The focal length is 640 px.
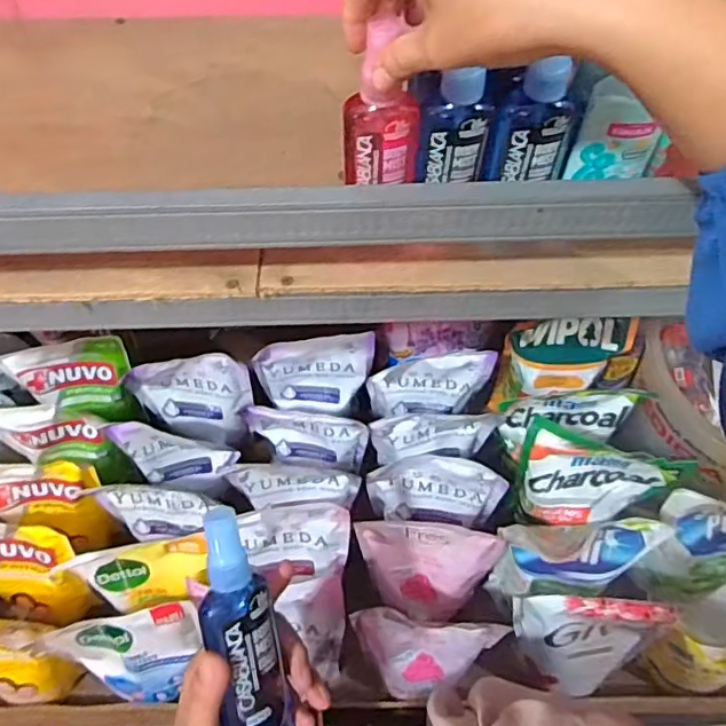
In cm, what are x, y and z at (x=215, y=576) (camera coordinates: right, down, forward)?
(-8.1, 11.7, 35.4)

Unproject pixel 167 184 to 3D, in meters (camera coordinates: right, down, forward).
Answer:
(-0.142, -0.130, 0.458)

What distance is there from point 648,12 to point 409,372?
19.42 inches

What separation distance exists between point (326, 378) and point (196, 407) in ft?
0.503

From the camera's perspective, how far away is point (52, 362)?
0.672m

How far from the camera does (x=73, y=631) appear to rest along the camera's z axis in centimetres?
54.6

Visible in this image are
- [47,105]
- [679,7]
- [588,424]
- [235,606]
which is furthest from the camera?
[588,424]

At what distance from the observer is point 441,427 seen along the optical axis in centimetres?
67.2

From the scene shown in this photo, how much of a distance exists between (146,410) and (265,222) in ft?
1.486

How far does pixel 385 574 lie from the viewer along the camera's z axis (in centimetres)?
64.3

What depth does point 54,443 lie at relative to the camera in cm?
66.1

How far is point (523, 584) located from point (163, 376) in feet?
1.380

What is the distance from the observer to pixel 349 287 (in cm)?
40.2

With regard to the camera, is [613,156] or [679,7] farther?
[613,156]

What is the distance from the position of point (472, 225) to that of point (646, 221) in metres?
0.095

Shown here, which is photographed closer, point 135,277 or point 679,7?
point 679,7

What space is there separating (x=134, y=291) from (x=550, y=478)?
0.433 metres

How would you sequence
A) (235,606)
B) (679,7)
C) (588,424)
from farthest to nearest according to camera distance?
(588,424)
(235,606)
(679,7)

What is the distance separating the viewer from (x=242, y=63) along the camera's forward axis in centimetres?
50.9

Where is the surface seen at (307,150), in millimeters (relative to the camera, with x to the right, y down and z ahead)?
(-41, -158, 468)

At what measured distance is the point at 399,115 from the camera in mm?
350

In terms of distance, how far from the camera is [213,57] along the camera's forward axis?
51.5 centimetres

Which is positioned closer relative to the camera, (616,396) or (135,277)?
(135,277)
